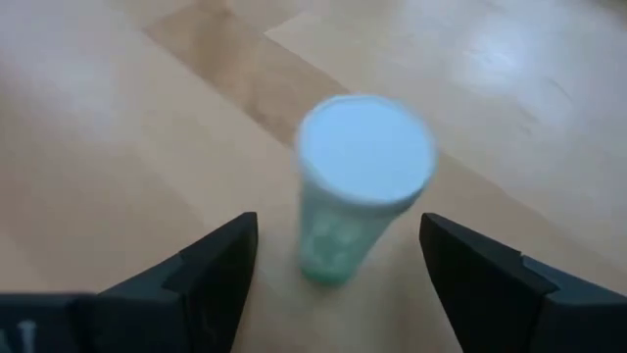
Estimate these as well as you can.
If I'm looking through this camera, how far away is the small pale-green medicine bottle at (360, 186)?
56mm.
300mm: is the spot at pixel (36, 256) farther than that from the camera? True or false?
False.
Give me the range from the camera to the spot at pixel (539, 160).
143mm.
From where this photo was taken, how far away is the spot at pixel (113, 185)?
121mm.
